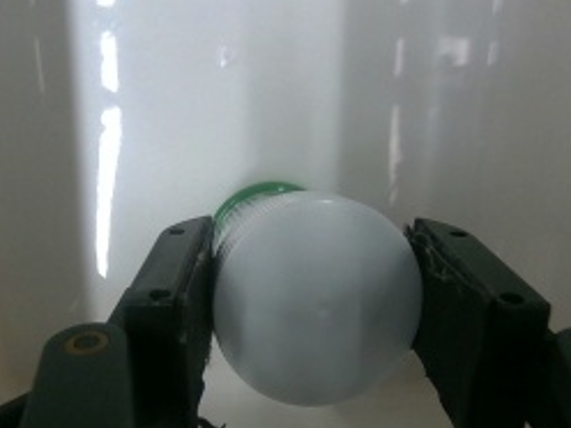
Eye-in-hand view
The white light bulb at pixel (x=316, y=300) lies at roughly 3.5 inches from the camera.
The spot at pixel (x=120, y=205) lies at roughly 6.1 inches from the camera.
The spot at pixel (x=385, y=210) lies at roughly 6.4 inches from the camera.
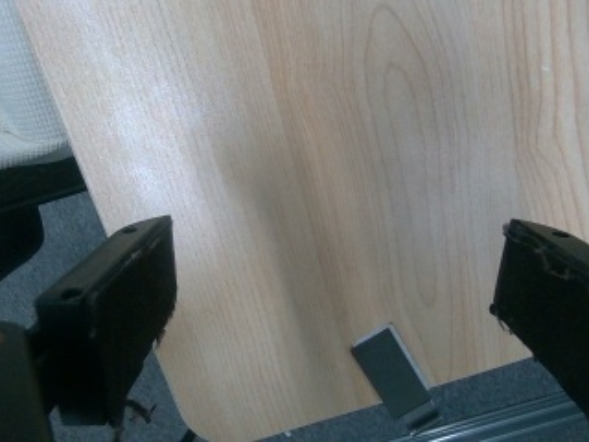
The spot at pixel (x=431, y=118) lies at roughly 6.3 inches from the camera.
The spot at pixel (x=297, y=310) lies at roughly 6.9 inches from the camera.
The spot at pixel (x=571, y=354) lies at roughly 2.9 inches from the camera.
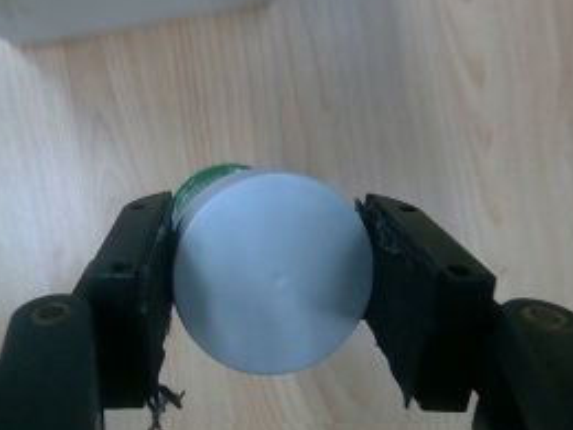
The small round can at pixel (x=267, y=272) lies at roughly 3.5 inches from the camera.
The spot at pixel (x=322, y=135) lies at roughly 11.1 inches from the camera.
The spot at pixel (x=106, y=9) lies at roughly 8.3 inches from the camera.
